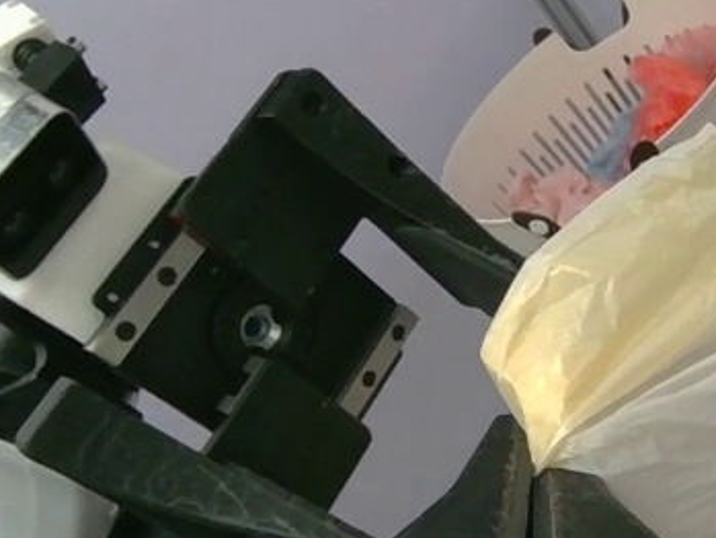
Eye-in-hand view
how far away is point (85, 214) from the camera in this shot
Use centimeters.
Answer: 27.6 cm, roughly.
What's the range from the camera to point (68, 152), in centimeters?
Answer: Roughly 25.9 cm.
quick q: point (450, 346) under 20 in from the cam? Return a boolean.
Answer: False
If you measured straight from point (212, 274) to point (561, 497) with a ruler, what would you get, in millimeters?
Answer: ~205 mm
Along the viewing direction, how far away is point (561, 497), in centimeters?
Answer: 9.9 cm.
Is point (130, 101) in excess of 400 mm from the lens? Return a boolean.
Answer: True
